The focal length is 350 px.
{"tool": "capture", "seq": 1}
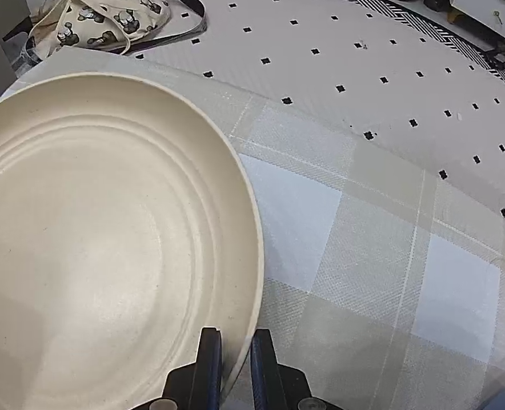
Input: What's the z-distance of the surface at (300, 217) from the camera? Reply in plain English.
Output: From the viewpoint of this photo, the surface at (300, 217) is 231mm away.
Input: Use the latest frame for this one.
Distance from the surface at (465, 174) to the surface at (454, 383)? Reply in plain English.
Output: The distance from the surface at (454, 383) to the surface at (465, 174) is 694mm.
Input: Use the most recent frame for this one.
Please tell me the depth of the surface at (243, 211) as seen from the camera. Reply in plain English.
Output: The surface at (243, 211) is at a depth of 142mm.
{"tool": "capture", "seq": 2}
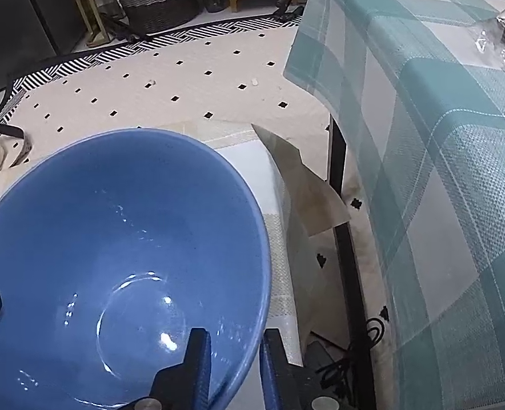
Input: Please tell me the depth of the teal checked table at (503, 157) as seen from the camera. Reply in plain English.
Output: The teal checked table at (503, 157) has a depth from the camera of 146mm.
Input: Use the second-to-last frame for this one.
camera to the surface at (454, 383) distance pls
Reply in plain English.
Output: Measured from the camera, the surface at (454, 383) is 185mm away.
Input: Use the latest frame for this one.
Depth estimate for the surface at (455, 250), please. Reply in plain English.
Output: The camera depth at the surface at (455, 250) is 166mm.
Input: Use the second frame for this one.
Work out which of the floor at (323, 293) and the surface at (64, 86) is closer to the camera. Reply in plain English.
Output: Comparing the floor at (323, 293) with the surface at (64, 86), the nearer to the camera is the floor at (323, 293).
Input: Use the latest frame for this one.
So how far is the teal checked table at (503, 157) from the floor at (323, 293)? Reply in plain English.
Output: Straight-line distance, the teal checked table at (503, 157) to the floor at (323, 293): 448mm.
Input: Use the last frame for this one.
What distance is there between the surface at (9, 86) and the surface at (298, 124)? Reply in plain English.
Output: Going straight from the surface at (9, 86) to the surface at (298, 124) covers 1369mm.
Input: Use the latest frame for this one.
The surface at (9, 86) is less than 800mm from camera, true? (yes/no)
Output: No.
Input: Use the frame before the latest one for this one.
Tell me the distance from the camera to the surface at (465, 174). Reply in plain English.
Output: Looking through the camera, the surface at (465, 174) is about 733mm away.
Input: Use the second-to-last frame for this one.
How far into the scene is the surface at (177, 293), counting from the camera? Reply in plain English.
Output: Measured from the camera, the surface at (177, 293) is 147mm away.
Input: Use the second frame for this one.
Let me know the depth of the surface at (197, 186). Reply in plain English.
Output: From where the picture was taken, the surface at (197, 186) is about 172mm away.
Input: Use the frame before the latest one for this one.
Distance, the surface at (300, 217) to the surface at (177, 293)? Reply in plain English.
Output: The Euclidean distance from the surface at (300, 217) to the surface at (177, 293) measures 110mm.
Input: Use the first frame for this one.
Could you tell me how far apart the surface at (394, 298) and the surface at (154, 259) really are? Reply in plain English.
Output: Taking depth into account, the surface at (394, 298) and the surface at (154, 259) are 152mm apart.
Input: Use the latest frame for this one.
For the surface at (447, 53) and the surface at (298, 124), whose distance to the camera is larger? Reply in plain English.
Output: Between the surface at (447, 53) and the surface at (298, 124), the one lying at greater depth is the surface at (298, 124).
